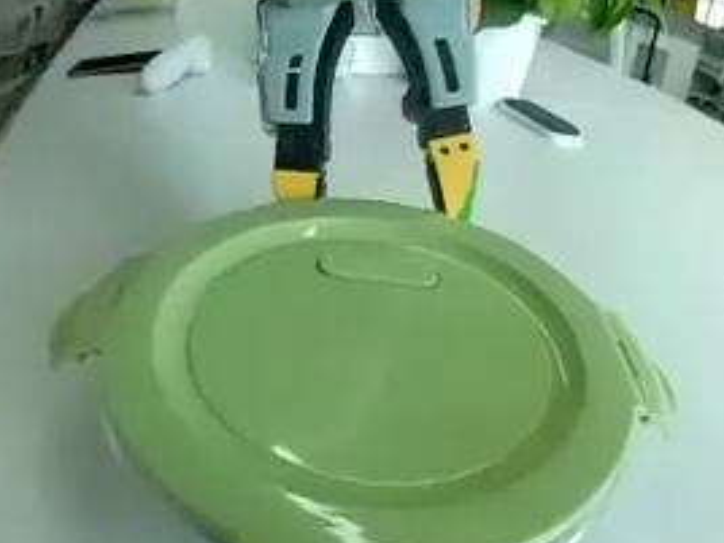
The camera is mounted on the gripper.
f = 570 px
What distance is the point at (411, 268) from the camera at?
approximately 213 millimeters
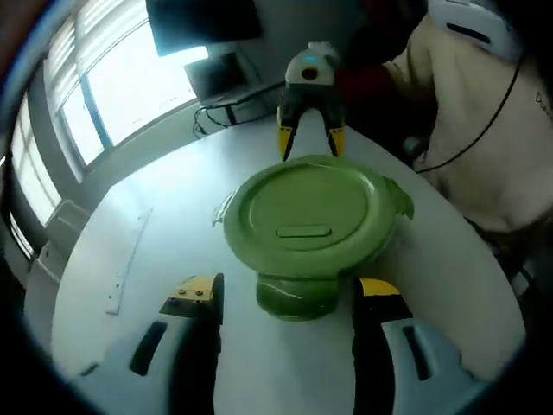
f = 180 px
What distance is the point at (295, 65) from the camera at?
approximately 216 millimeters
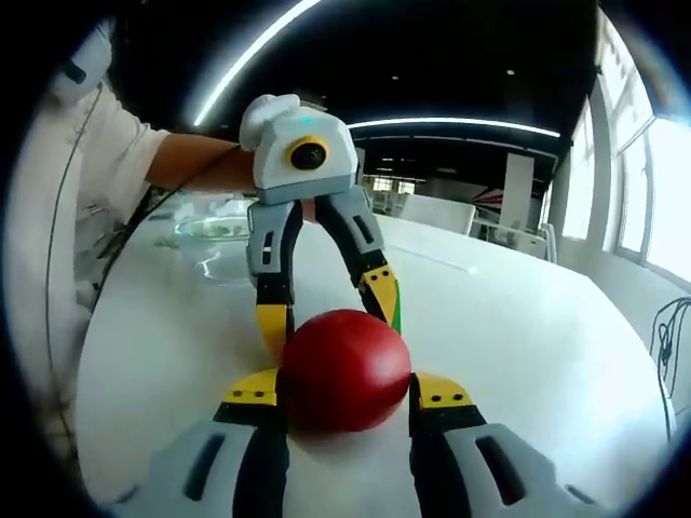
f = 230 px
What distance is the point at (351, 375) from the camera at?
approximately 89 millimeters
